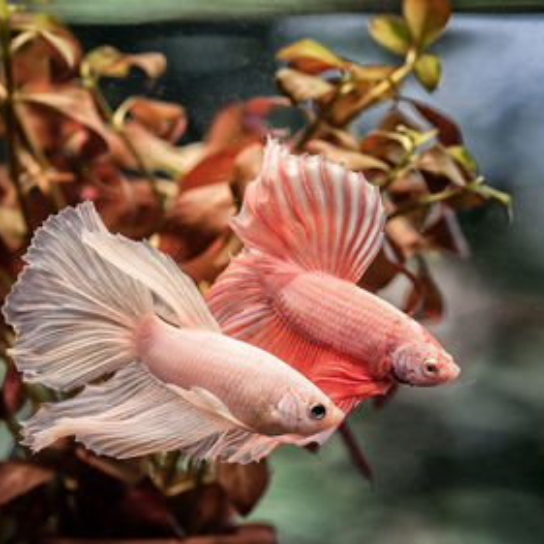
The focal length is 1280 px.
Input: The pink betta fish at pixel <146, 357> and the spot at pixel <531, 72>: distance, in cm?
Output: approx. 14.8 cm
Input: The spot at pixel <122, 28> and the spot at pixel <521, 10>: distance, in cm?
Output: approx. 9.9 cm
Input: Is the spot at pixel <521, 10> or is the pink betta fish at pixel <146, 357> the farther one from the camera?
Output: the spot at pixel <521, 10>
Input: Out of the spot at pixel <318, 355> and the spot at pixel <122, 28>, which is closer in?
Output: the spot at pixel <318, 355>
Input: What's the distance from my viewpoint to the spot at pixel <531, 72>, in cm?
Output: approx. 31.4 cm
